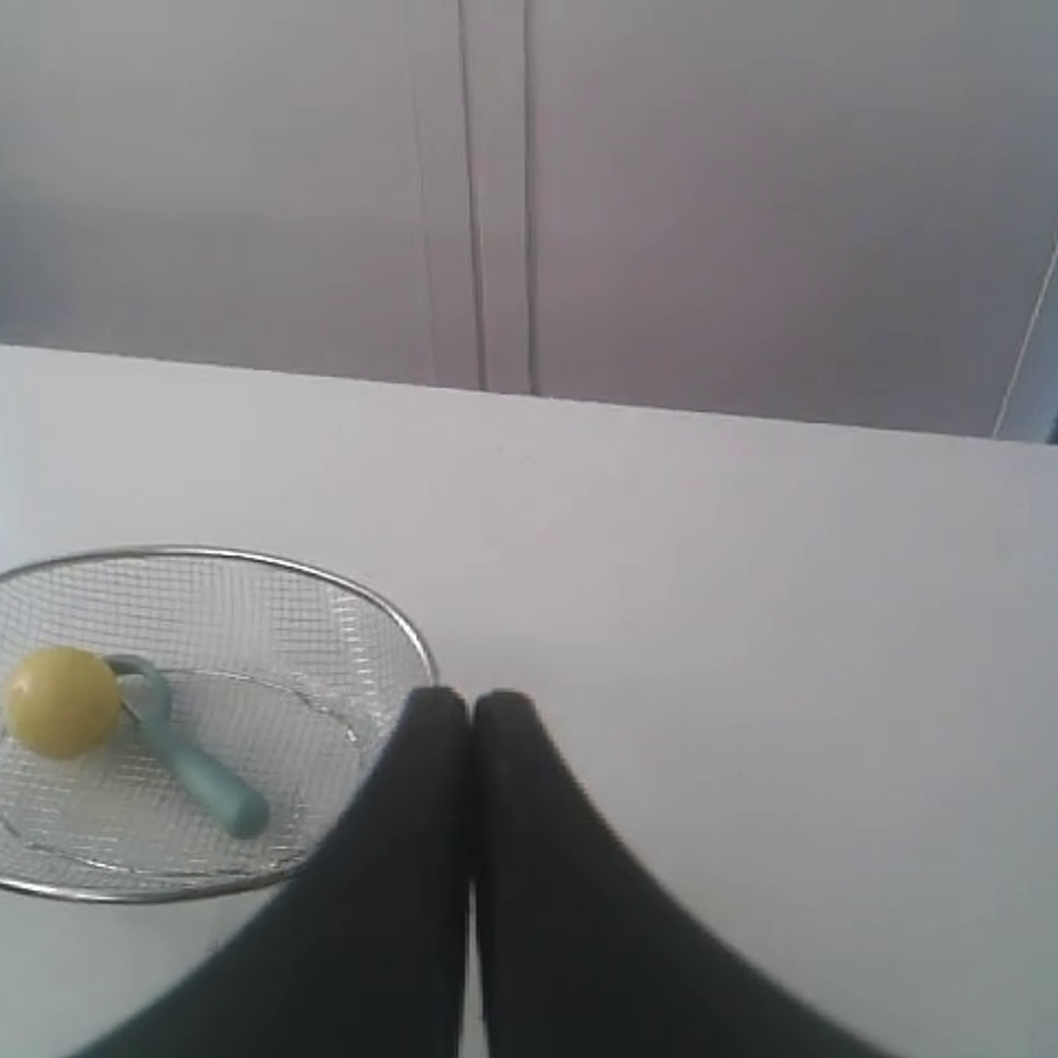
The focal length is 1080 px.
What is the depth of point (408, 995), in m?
0.065
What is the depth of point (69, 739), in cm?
59.1
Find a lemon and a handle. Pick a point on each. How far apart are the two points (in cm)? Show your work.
Lemon: at (60, 693), depth ~ 58.9 cm
Handle: at (236, 805), depth ~ 55.6 cm
Difference in the image plane ~ 11.4 cm
Depth difference = 58.9 - 55.6 = 3.3 cm
Straight-line distance = sqrt(difference in the image plane**2 + depth difference**2) = sqrt(11.4**2 + 3.3**2) = 11.9 cm
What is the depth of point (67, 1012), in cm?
50.9
